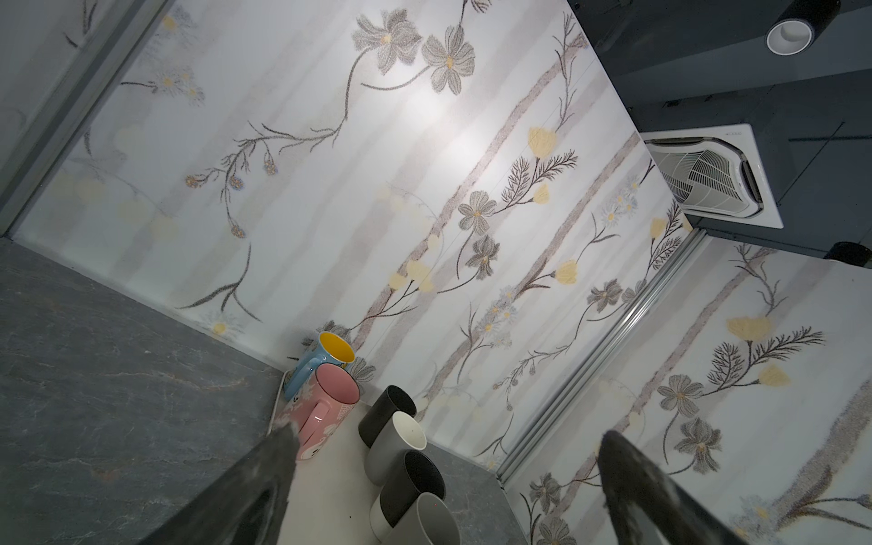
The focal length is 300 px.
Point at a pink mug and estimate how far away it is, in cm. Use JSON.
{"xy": [319, 407], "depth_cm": 44.5}
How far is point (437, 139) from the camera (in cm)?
64.1
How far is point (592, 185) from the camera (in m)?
0.804
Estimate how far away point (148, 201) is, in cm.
50.9
